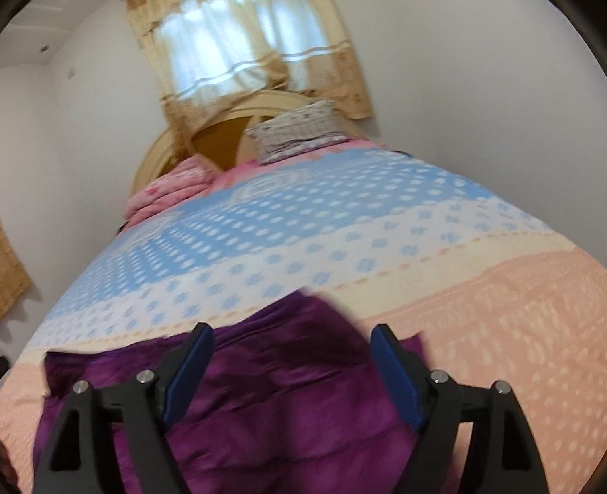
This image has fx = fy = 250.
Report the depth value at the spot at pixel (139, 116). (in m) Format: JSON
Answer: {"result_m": 1.406}
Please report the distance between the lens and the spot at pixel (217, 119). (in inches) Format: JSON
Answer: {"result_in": 58.8}
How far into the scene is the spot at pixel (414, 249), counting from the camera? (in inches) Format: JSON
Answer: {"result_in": 14.4}
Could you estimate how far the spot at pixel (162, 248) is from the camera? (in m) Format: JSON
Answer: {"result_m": 0.700}
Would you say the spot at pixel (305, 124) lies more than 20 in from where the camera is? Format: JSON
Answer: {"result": true}
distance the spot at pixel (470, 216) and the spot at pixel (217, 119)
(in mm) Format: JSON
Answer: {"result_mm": 1649}
